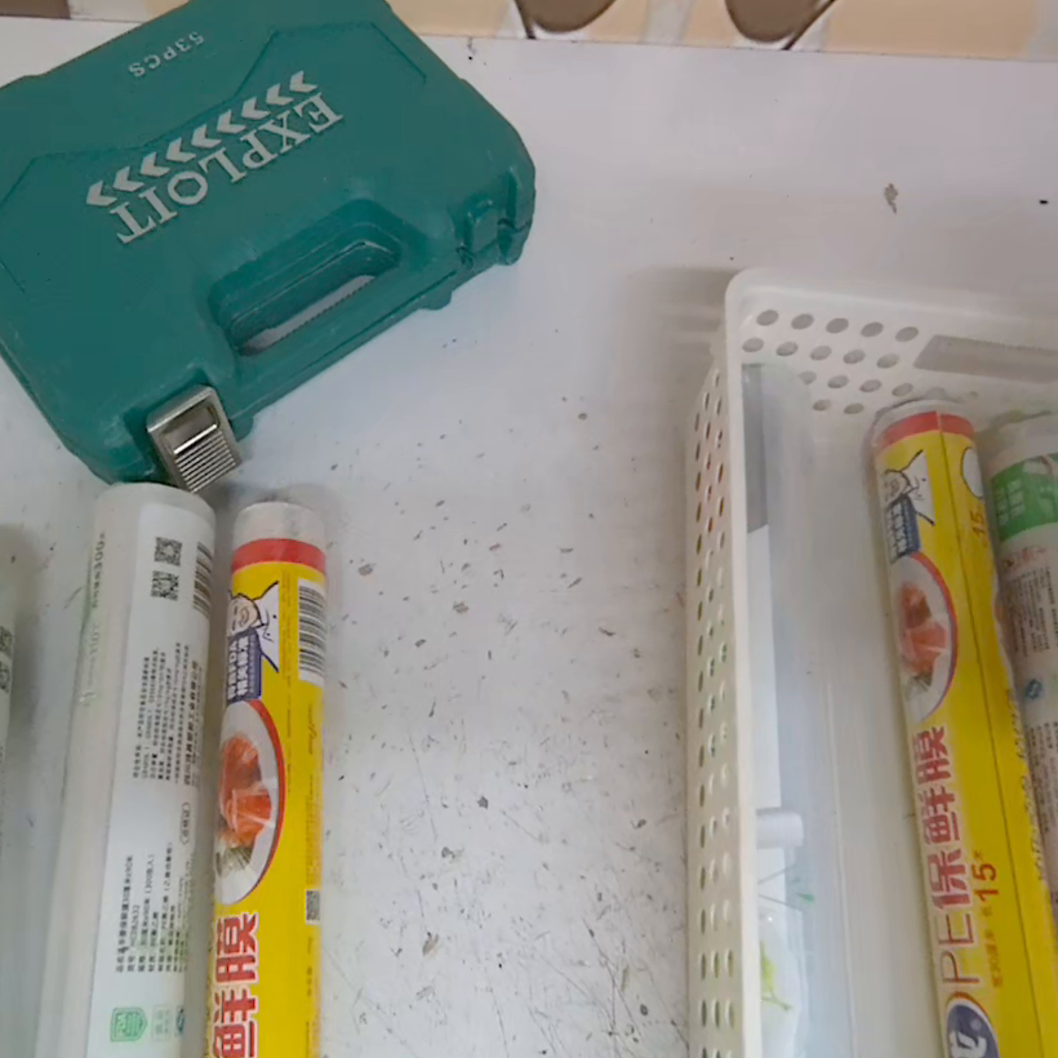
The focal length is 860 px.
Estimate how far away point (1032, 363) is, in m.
0.367
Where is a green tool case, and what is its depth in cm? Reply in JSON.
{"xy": [189, 208], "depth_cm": 37.8}
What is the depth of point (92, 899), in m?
0.287
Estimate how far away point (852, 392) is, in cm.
39.2
